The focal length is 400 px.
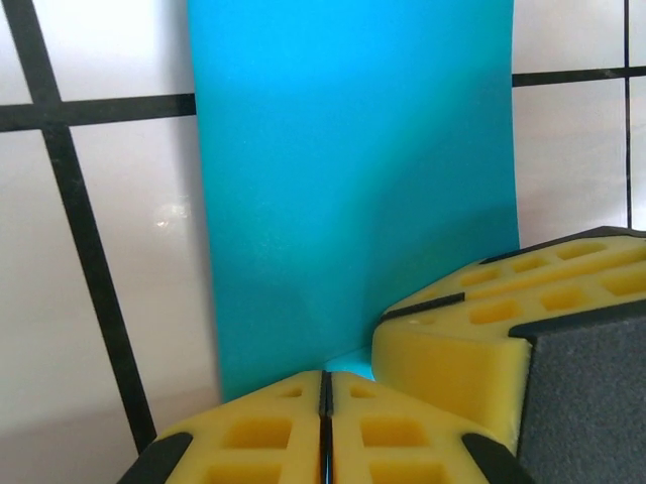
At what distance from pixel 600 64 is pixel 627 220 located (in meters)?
0.07

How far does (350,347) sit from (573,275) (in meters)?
0.05

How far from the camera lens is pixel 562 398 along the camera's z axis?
2.53 inches

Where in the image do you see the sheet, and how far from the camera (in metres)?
(353, 182), 0.094 metres

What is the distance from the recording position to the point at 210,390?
0.08 meters

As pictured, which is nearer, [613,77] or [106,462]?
[106,462]

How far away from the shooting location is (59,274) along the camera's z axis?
0.219 ft

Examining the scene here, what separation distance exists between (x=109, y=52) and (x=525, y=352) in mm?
86

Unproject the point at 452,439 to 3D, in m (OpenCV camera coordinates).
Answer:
(0.021, 0.031, 0.062)

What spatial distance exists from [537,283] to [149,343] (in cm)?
8.3

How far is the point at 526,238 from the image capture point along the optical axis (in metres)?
0.13

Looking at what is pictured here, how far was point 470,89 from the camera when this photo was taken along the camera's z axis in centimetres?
11.1

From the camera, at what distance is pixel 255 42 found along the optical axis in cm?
7.8

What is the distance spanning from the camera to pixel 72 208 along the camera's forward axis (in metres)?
0.07

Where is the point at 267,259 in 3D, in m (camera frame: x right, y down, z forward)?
(-0.011, 0.003, 0.085)

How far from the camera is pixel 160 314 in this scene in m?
0.08

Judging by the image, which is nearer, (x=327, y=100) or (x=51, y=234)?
(x=51, y=234)
